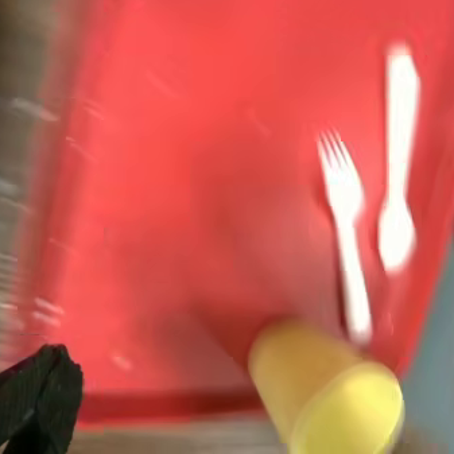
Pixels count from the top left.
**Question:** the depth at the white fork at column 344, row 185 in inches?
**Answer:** 11.9 inches

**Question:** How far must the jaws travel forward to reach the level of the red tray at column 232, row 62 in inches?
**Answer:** 7.7 inches

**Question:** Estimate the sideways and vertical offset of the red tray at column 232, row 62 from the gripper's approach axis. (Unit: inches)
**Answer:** left by 1.0 inches, then up by 1.5 inches

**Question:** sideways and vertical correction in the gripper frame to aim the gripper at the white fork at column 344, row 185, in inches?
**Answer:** right by 1.8 inches, then down by 1.7 inches

